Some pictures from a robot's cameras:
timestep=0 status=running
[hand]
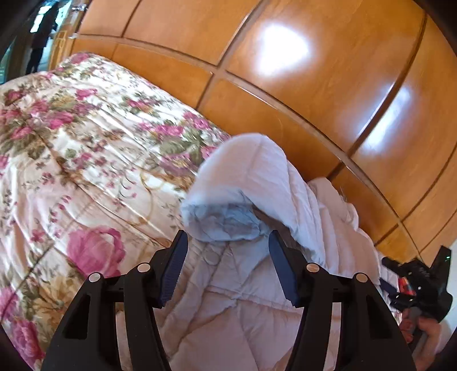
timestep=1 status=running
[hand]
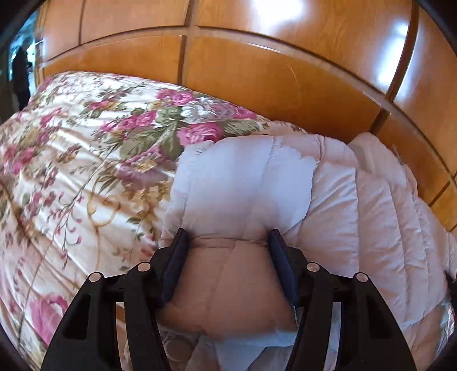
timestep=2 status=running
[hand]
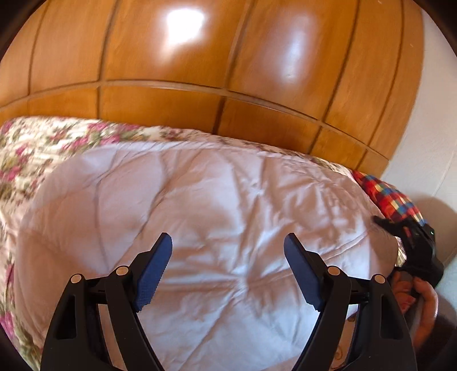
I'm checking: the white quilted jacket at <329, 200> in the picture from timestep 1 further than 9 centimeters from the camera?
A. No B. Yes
B.
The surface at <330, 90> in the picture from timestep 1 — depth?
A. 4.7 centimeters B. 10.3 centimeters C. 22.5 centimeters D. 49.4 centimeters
C.
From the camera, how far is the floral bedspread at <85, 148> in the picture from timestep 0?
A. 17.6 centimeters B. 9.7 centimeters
A.
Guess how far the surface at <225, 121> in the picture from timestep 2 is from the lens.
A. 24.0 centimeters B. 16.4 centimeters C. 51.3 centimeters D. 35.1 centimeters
C.
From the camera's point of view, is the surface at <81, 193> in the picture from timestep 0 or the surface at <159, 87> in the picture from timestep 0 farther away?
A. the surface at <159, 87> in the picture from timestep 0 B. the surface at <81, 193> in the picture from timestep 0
A.
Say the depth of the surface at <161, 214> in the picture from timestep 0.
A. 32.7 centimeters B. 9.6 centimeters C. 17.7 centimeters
C.
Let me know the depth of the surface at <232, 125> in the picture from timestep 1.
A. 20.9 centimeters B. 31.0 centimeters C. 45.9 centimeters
A.
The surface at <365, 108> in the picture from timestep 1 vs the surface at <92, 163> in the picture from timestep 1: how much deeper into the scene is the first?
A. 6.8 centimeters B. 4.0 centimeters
A.
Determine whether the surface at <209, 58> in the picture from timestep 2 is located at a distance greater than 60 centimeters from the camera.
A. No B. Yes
A.
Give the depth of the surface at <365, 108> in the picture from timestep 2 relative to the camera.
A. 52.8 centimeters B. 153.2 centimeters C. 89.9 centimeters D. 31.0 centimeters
A.
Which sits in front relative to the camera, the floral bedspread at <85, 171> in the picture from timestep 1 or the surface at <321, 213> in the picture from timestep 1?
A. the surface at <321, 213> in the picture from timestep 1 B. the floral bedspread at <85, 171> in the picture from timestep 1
A.
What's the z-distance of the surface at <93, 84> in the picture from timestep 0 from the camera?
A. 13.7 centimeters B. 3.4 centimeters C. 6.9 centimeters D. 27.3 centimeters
D.
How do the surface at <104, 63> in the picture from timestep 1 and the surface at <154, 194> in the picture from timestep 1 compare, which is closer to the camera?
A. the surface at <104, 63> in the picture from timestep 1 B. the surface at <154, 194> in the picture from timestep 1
B.
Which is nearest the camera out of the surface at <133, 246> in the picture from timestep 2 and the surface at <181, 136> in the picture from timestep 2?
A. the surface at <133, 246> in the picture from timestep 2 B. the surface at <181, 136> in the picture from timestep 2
A.
